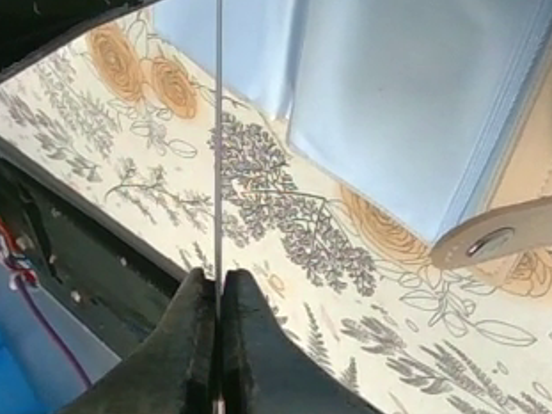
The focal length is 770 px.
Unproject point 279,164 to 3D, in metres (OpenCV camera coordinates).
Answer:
(0.001, -0.015, 0.274)

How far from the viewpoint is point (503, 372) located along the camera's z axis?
0.244 meters

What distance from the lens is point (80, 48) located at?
1.119ft

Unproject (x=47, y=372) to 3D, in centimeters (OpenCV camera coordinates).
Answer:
(-24.1, 17.3, 79.3)

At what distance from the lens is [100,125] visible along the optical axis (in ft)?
1.209

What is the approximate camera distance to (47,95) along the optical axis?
40.0 centimetres

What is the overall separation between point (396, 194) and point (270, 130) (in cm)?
6.5

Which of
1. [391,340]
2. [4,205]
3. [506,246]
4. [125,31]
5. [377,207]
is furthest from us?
[4,205]

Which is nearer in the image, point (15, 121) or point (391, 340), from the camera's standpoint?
point (391, 340)

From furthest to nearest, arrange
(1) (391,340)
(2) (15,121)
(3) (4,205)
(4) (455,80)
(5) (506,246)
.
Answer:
1. (3) (4,205)
2. (2) (15,121)
3. (1) (391,340)
4. (4) (455,80)
5. (5) (506,246)

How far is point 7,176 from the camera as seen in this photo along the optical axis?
53.1cm

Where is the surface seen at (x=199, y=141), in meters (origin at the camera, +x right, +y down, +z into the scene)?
(-0.031, -0.026, 0.306)

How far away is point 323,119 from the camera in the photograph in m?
0.224

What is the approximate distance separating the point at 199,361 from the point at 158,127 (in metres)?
0.237

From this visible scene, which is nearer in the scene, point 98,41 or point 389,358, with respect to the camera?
point 389,358

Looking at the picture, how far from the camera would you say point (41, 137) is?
442 mm

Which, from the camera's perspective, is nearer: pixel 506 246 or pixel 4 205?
pixel 506 246

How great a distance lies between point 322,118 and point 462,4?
6.1 cm

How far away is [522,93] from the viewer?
17.7 cm

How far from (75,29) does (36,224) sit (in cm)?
33.6

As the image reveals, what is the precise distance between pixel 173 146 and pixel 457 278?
0.464 ft

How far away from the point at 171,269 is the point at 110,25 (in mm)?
145

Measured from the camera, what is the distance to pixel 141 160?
13.98 inches
